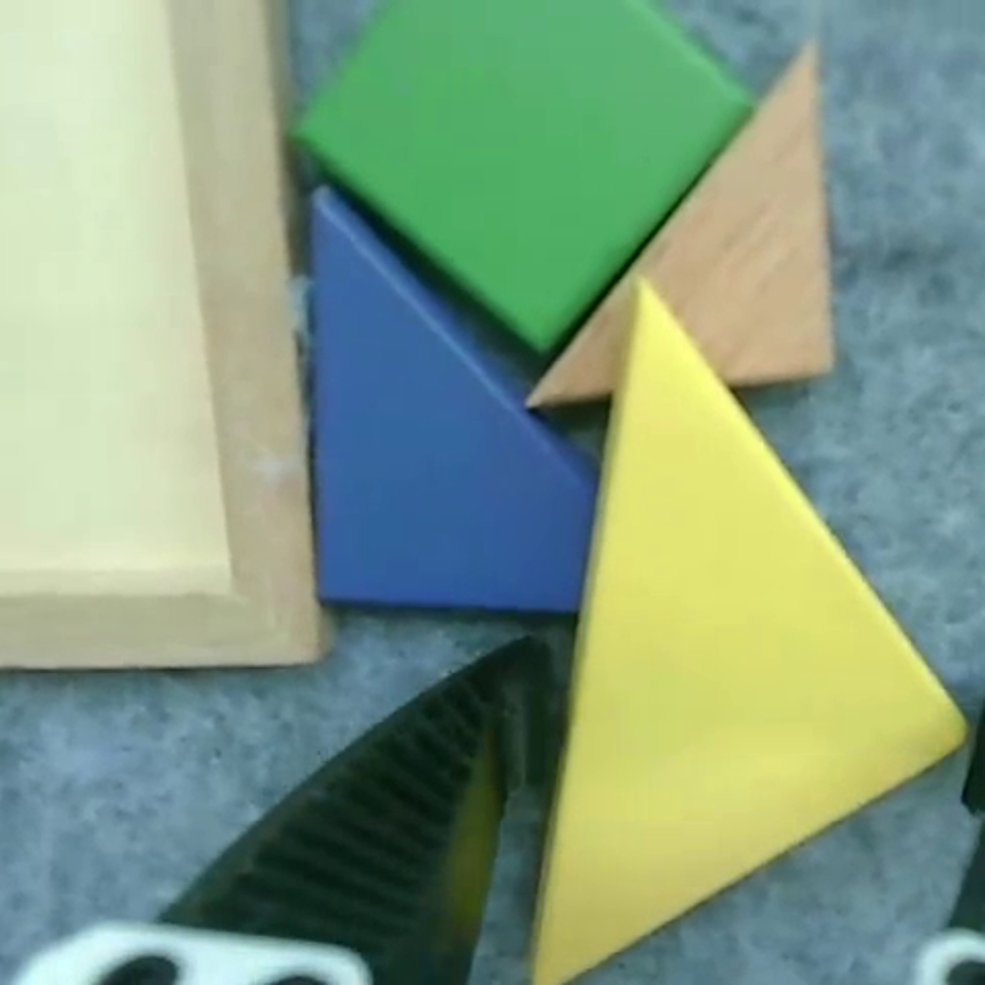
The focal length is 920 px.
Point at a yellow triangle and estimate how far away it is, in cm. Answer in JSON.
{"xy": [717, 639], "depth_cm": 10.6}
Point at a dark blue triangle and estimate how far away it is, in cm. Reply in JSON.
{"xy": [429, 473], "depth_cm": 11.1}
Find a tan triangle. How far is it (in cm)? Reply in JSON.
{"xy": [737, 269], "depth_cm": 10.2}
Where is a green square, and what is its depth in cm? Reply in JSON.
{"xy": [524, 144], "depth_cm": 10.0}
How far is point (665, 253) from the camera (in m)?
0.10
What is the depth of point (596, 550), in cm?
10.6
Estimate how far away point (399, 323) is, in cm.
10.7
